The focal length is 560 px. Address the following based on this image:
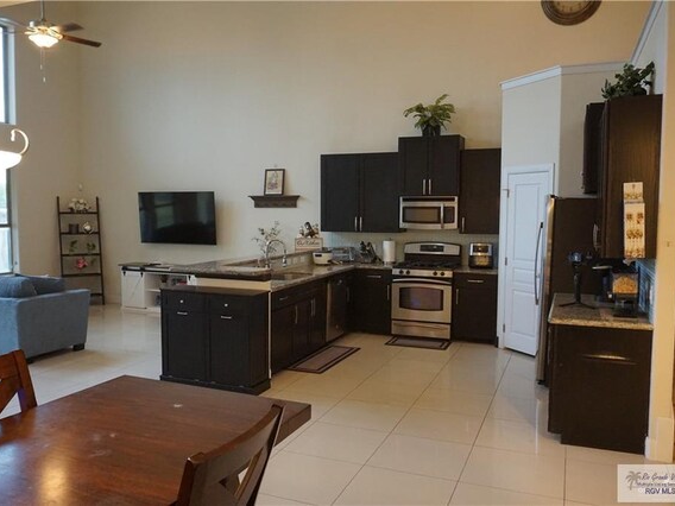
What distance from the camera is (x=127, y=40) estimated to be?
31.2 ft

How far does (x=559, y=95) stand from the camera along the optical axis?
5850mm

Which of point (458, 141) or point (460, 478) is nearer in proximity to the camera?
point (460, 478)

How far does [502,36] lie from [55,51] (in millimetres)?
7333

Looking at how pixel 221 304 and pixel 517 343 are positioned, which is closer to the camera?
pixel 221 304

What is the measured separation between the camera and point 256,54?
28.1 feet

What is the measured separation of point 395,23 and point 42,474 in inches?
288

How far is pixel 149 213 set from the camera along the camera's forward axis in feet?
30.8

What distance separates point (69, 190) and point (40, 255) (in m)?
1.29

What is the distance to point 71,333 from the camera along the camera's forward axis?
6.45 m

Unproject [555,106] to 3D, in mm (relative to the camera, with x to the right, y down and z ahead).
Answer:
(2263, -1524, 5893)

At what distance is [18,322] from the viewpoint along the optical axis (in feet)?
19.0

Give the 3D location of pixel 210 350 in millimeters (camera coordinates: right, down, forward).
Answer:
(-1129, 874, 4997)

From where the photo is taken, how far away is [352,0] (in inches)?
309

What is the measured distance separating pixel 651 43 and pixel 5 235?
9.05 meters

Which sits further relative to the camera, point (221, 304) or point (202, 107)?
point (202, 107)

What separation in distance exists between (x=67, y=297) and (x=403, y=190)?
4253 millimetres

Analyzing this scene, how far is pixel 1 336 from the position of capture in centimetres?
591

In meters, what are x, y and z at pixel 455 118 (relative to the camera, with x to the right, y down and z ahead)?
(1.55, -1.77, 7.42)

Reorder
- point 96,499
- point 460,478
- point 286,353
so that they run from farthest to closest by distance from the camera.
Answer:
point 286,353, point 460,478, point 96,499

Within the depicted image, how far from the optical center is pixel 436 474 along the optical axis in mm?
3459

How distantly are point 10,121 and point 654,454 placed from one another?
9493 mm

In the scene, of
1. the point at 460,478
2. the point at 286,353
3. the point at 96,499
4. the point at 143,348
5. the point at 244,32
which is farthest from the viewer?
the point at 244,32
